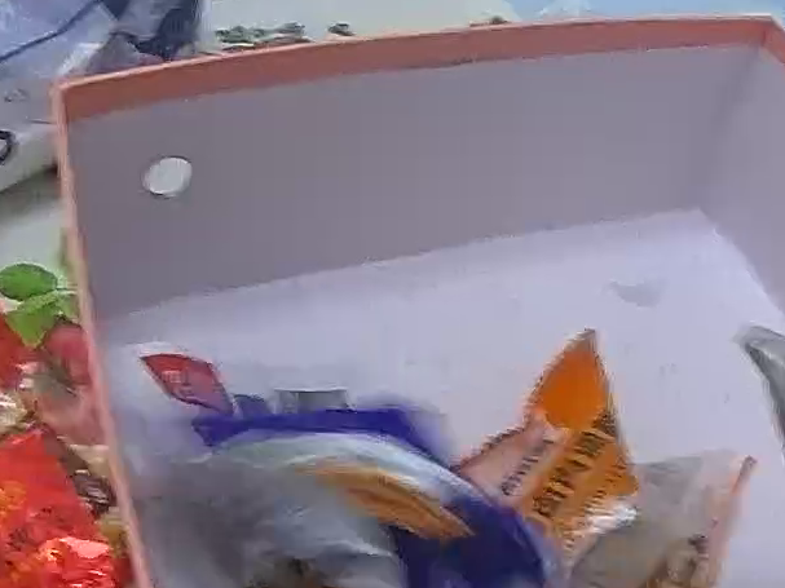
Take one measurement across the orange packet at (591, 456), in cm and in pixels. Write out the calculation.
True span ~ 5.0 cm
Edge pixels: (525, 399), (634, 494)
Apparent span = sqrt((634 - 525)**2 + (494 - 399)**2) = 145 px
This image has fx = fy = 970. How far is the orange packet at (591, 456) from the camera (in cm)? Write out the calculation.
Distance = focal length * true span / apparent span = 970 * 5.0 / 145 = 33.4 cm
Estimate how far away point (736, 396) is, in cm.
41.8
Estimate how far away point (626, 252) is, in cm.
45.9
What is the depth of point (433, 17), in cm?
55.4
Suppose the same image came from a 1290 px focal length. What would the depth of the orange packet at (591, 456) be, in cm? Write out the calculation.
Distance = focal length * true span / apparent span = 1290 * 5.0 / 145 = 44.5 cm
